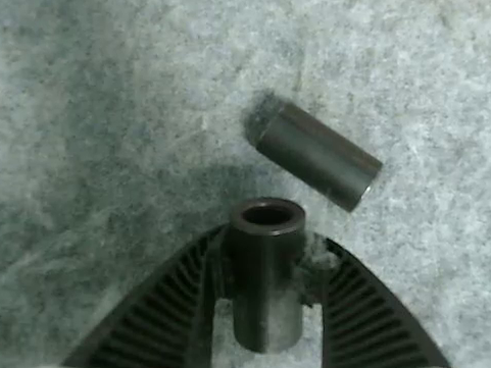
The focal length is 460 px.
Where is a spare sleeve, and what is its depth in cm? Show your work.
Pixel: (320, 156)
Opposite edges: (268, 122), (368, 189)
Span in the image = sqrt((368 - 268)**2 + (189 - 122)**2) = 120 px
Physical span ~ 3.3 cm
Depth = focal length * physical span / span in the image = 460 * 3.3 / 120 = 12.7 cm
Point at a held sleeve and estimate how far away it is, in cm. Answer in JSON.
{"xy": [264, 302], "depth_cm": 10.6}
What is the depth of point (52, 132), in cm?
13.5
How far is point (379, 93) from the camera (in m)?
0.146
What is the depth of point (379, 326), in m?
0.089
